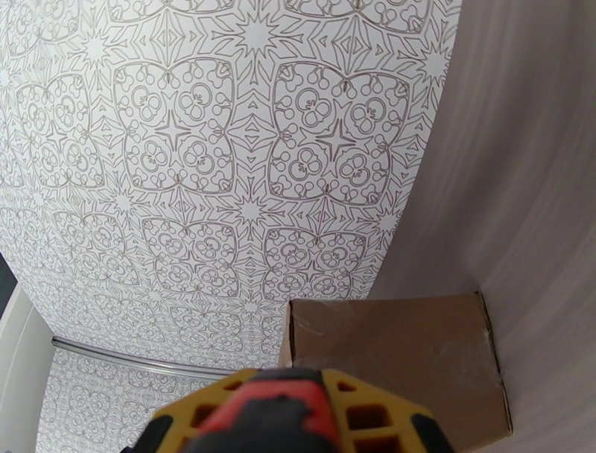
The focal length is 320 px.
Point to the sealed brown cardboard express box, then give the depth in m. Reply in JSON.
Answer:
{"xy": [395, 358], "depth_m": 0.191}

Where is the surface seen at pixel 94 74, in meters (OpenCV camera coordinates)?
(-0.258, -0.199, 0.300)

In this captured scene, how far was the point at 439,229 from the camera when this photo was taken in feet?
1.019

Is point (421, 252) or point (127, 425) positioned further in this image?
point (127, 425)

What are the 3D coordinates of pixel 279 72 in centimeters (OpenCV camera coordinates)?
(-1.6, -17.4, 31.8)

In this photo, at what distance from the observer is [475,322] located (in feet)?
0.689

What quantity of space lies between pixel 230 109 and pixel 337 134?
13.4 centimetres

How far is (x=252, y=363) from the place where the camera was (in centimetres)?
79.1

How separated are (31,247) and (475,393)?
32.32 inches

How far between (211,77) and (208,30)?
0.058 meters

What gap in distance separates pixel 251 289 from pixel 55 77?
50.1 cm

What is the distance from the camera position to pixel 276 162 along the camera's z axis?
15.68 inches

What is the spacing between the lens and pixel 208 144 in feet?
1.244

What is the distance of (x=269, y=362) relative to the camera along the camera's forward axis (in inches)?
30.96

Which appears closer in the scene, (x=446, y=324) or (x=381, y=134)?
(x=446, y=324)

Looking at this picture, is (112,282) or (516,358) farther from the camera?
(112,282)

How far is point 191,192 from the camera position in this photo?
0.430 m

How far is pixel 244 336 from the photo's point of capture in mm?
691
